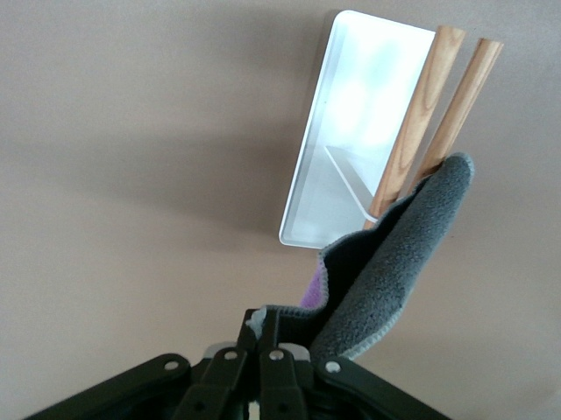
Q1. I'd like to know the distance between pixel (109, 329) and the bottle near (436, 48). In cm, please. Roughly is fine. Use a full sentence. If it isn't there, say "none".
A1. none

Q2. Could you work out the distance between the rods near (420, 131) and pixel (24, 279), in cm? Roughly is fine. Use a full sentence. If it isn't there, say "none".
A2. The distance of the rods near (420, 131) from pixel (24, 279) is about 45 centimeters.

